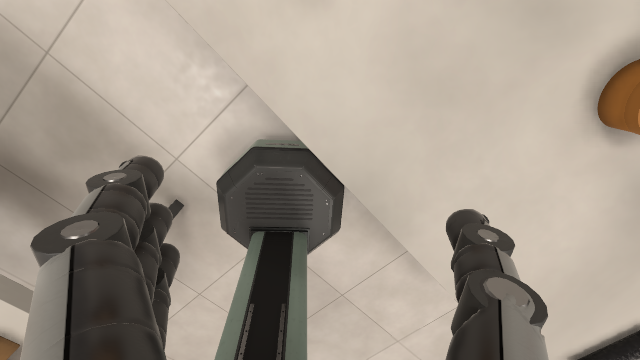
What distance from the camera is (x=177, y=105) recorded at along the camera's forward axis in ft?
3.840

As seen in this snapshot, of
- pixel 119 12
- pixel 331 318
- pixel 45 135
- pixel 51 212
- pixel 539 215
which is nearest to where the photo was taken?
pixel 539 215

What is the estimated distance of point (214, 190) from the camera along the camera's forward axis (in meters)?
1.343

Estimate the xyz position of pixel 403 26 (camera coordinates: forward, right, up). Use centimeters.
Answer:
(39.2, 11.9, 21.9)

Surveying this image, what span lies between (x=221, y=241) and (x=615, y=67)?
4.996 ft

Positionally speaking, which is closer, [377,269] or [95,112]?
[95,112]

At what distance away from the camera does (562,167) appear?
0.496 m

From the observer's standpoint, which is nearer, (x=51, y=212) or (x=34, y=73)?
(x=34, y=73)

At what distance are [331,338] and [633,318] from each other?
5.001 feet

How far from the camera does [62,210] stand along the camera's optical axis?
1.353 meters

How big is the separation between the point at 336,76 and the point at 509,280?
38.0 centimetres

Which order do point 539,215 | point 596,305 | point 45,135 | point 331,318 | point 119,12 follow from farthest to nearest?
point 331,318, point 45,135, point 119,12, point 596,305, point 539,215

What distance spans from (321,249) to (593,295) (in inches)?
42.87

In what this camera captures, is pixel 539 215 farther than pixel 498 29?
Yes

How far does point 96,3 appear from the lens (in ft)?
3.312

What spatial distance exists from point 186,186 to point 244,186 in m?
0.444

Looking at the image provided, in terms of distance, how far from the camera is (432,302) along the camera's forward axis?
1.728m

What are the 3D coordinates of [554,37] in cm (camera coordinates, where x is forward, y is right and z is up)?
(40.6, 34.7, 21.1)

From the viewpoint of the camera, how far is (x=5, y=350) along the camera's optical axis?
0.683 meters

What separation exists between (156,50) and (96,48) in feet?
0.747

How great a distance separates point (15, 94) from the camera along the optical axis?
3.694ft

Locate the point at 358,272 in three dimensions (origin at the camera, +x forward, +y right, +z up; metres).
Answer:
(1.599, 0.225, -0.540)

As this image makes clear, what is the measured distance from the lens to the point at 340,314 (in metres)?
1.737
